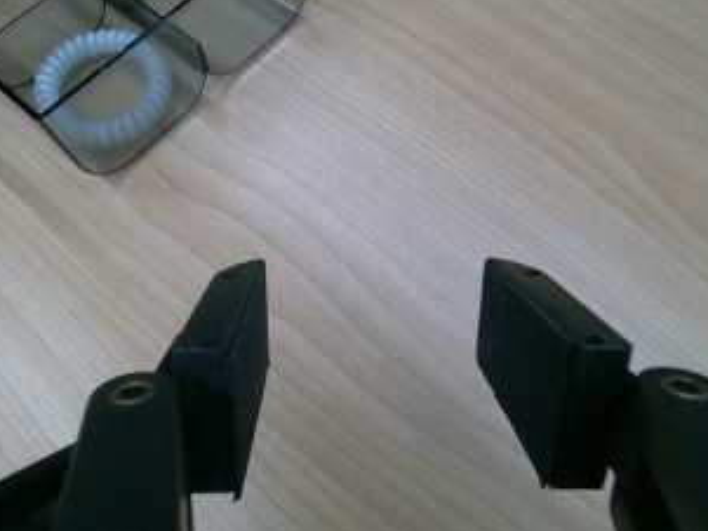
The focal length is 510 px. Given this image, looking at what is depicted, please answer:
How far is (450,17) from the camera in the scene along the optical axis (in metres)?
0.23

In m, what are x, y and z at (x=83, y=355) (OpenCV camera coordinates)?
(-0.091, 0.030, 0.168)

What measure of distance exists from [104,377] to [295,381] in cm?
6.3

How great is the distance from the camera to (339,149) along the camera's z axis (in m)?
0.20

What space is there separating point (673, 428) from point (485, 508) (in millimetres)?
112

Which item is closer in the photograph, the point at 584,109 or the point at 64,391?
the point at 64,391

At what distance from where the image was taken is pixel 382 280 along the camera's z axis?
182mm

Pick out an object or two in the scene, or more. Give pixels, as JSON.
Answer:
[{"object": "ring", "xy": [102, 88]}]

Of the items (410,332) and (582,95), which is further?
(582,95)

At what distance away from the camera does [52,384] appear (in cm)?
16.4

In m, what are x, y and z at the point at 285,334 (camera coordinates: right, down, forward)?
(-0.023, 0.024, 0.174)

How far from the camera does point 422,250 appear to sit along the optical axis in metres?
0.19

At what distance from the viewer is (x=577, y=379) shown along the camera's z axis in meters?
0.07

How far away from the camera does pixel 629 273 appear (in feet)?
0.61

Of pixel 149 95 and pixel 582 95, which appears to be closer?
pixel 149 95

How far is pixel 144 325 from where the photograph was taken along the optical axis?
17.2 cm

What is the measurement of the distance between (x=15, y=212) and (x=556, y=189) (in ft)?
0.67

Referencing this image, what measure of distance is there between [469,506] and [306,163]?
5.17 inches
